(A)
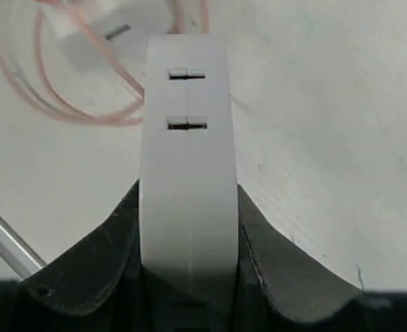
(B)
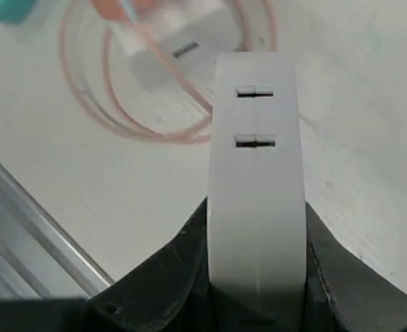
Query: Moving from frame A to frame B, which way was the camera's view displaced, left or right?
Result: left
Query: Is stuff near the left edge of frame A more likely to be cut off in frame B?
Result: no
